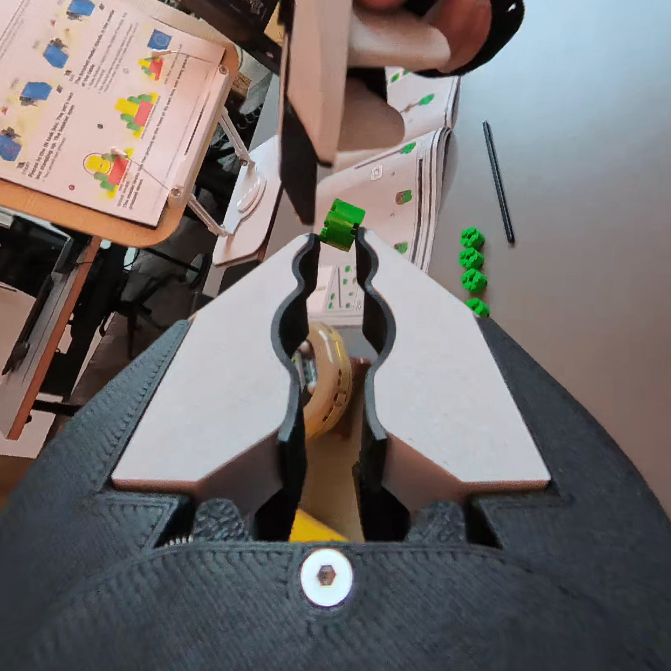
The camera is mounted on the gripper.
<question>Verify: pixel column 227, row 302 has smaller depth from the camera than pixel column 610, row 211. Answer yes or no.</question>
<answer>yes</answer>
<question>Of the two, pixel column 217, row 231 and pixel column 368, row 475, which is closest to the camera? Use a full sentence.</question>
<answer>Between pixel column 217, row 231 and pixel column 368, row 475, the one that comes first in depth is pixel column 368, row 475.</answer>
<question>If you measured straight from pixel column 173, row 293 to pixel column 28, row 457 with a ruler, what would you get? I need it in millimetres. Use a full sentence.</question>
<answer>The straight-line distance between pixel column 173, row 293 and pixel column 28, row 457 is 2326 mm.</answer>
<question>Compute the depth of pixel column 496, row 177 in camera coordinates. I need it in millimetres. Use a full sentence.</question>
<answer>The depth at pixel column 496, row 177 is 333 mm.</answer>
<question>Which sits in front relative to the camera, pixel column 28, row 457 or pixel column 173, row 293? Use a full sentence.</question>
<answer>Depth-wise, of pixel column 28, row 457 and pixel column 173, row 293, the nearer is pixel column 173, row 293.</answer>
